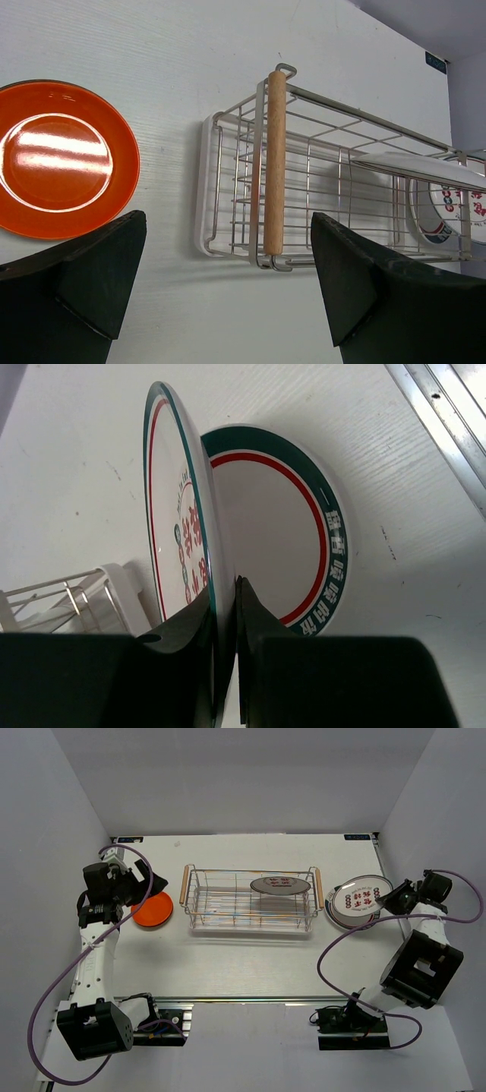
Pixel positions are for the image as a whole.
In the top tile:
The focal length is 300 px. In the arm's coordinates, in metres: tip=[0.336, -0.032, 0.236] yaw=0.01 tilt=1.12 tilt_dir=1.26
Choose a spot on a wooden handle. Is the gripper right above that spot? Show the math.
Wooden handle: pixel (275, 159)
Going straight down, the gripper lands at: (125, 223)
Offset right in the picture ≈ 0.069 m
Offset up in the picture ≈ 0.047 m
Picture right, in the arm's axes = (cos(yaw), sin(yaw)) = (cos(0.01), sin(0.01)) = (1.000, 0.010)
Picture up, in the arm's axes = (-sin(yaw), cos(yaw)) = (-0.010, 1.000)
Move = offset right × picture right + offset up × picture up = 0.069 × (1.000, 0.010) + 0.047 × (-0.010, 1.000) = (0.069, 0.048) m
New position = tip + move = (0.336, -0.032) + (0.069, 0.048) = (0.405, 0.016) m
Distance to move = √(0.069² + 0.048²) = 0.084 m
Lined up (within 0.02 m)? 0.084 ≥ 0.02, so no
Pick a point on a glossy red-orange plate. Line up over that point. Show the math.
Glossy red-orange plate: pixel (57, 159)
Going straight down, the gripper lands at: (125, 223)
Offset right in the picture ≈ -0.072 m
Offset up in the picture ≈ 0.064 m
Picture right, in the arm's axes = (cos(yaw), sin(yaw)) = (cos(0.01), sin(0.01)) = (1.000, 0.010)
Picture up, in the arm's axes = (-sin(yaw), cos(yaw)) = (-0.010, 1.000)
Move = offset right × picture right + offset up × picture up = -0.072 × (1.000, 0.010) + 0.064 × (-0.010, 1.000) = (-0.073, 0.063) m
New position = tip + move = (0.336, -0.032) + (-0.073, 0.063) = (0.263, 0.031) m
Distance to move = √((-0.073)² + 0.063²) = 0.096 m
Lined up before the move (within 0.02 m)? 0.096 ≥ 0.02, so no
